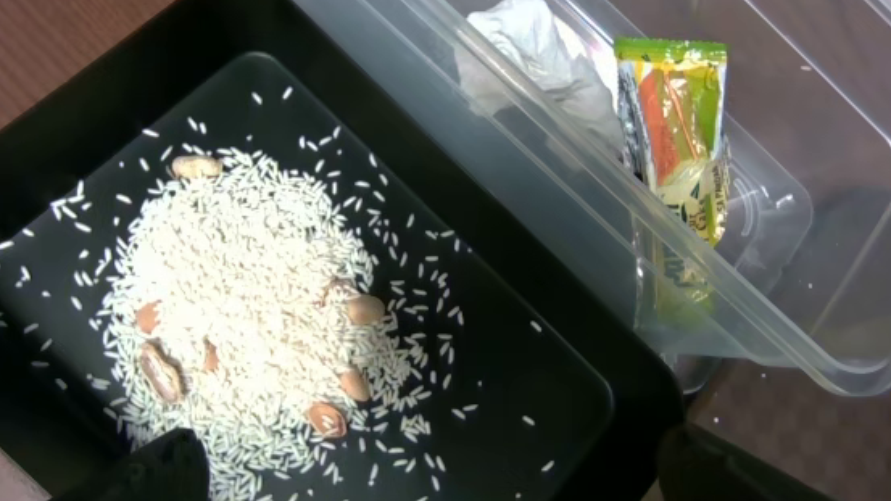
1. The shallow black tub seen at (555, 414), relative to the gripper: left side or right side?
right
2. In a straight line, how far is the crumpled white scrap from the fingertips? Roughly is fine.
20 cm
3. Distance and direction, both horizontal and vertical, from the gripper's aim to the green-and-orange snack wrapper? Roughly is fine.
right 12 cm, up 3 cm
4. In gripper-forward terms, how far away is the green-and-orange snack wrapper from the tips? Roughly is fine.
18 cm
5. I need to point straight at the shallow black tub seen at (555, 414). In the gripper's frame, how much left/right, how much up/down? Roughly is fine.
right 6 cm, down 10 cm
